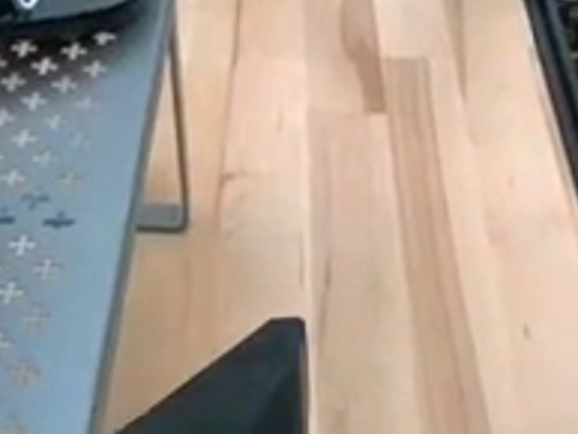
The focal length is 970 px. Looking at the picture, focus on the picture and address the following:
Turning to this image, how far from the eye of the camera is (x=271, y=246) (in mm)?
479

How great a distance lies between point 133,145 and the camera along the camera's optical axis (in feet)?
0.97

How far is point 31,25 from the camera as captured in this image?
31.2cm

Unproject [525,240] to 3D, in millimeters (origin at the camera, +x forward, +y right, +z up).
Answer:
(496, 124, -12)

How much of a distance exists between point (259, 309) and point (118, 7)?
17.9cm

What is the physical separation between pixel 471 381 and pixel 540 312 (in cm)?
5.6

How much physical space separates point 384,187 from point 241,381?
0.43 meters

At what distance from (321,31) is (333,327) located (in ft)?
0.71

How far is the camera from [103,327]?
252mm

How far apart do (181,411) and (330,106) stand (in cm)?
47.6

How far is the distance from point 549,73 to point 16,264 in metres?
0.41

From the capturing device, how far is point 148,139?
29.9 cm

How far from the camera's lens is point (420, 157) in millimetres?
529

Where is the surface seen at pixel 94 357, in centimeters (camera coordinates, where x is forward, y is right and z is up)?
(24.6, -4.7, -3.5)

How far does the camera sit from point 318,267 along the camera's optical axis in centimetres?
47.4

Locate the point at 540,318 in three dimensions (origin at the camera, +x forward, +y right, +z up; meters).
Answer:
(0.466, 0.124, -0.050)

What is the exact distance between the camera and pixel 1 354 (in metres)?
0.25

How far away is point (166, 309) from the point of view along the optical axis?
451 mm
